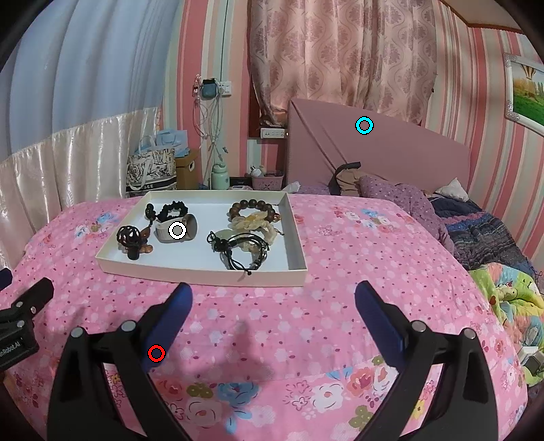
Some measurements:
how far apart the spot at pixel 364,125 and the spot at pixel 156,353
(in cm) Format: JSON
{"result_cm": 145.0}
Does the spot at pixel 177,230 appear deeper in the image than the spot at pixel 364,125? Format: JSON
{"result": false}
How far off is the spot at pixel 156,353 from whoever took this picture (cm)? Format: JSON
{"result_cm": 6.3}
